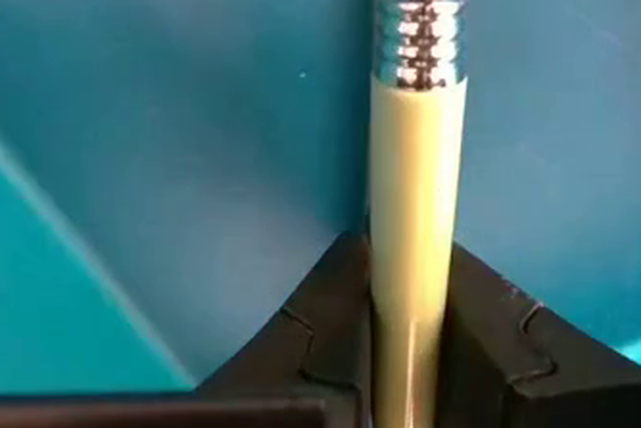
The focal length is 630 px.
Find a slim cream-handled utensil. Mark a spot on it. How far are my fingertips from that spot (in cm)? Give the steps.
Where the fingertips would meet: pixel (401, 263), depth ≈ 10.9 cm
Slim cream-handled utensil: pixel (415, 73), depth ≈ 7.1 cm
Forward = object depth − fingertip depth = 7.1 − 10.9 = -3.8 cm
Right of the fingertips ≈ -0.2 cm
Down from the fingertips ≈ -2.8 cm
Total distance = √(forward² + right² + down²) = √((-3.8)² + (-0.2)² + (-2.8)²) = 4.7 cm
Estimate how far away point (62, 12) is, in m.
0.09
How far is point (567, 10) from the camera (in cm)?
9.7
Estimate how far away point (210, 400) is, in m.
0.04
